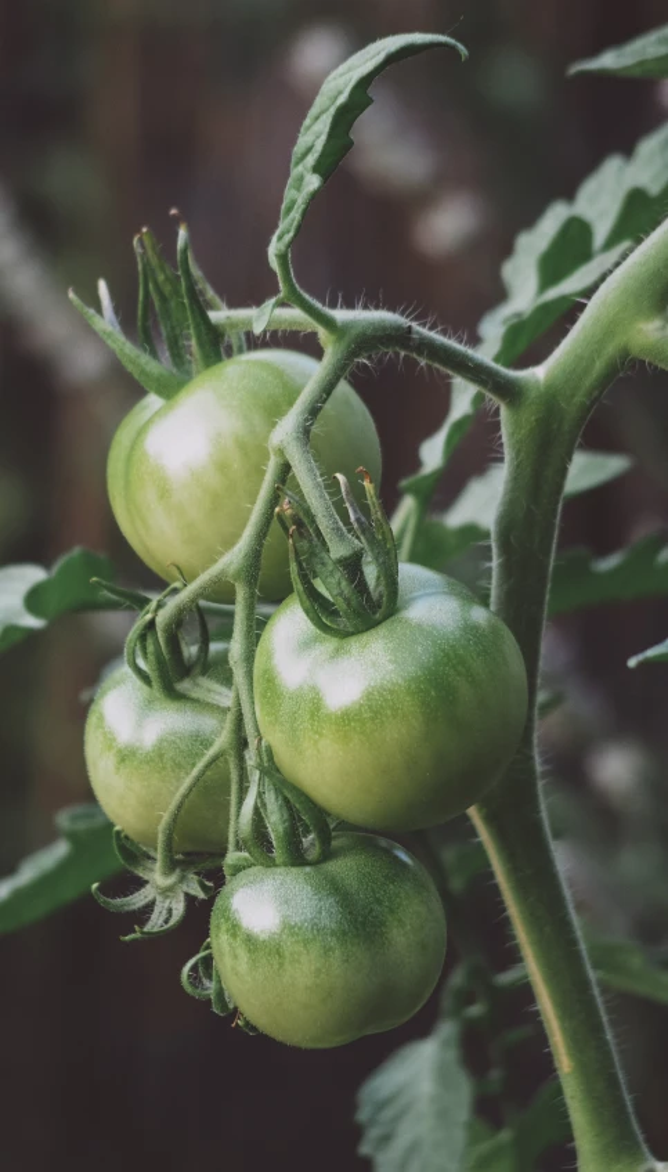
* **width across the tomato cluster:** 98 mm
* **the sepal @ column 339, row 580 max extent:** 34 mm
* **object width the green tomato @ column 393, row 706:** 58 mm
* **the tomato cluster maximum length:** 150 mm
